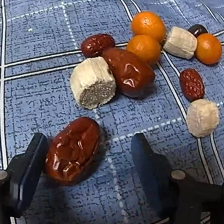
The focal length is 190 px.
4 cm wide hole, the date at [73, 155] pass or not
Yep.

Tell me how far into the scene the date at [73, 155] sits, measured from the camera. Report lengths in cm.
10.0 cm.

